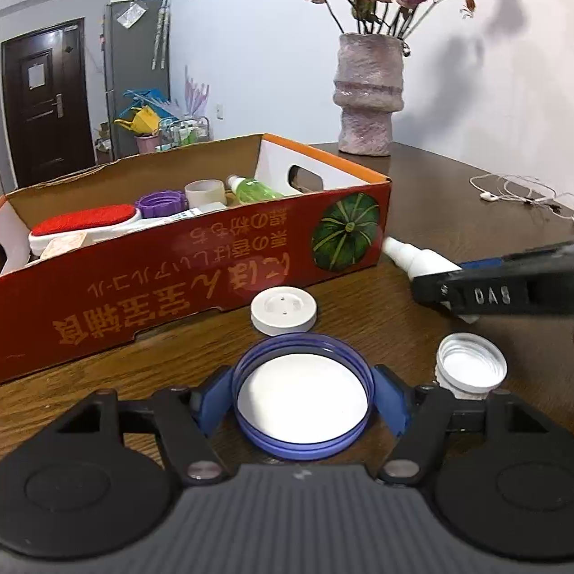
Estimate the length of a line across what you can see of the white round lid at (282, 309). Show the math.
Real size ≈ 4.0 cm
Opposite edges: (251, 314), (316, 305)
Size in pixels = √((316 - 251)² + (314 - 305)²) = 66 px
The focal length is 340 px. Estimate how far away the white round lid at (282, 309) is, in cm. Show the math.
Depth = focal length · real size / size in pixels = 340 · 4.0 / 66 = 20.6 cm
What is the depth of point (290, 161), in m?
0.337
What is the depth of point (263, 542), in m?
0.039
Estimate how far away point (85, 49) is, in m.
2.751
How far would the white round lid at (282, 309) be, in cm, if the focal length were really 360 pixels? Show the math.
Depth = focal length · real size / size in pixels = 360 · 4.0 / 66 = 21.8 cm
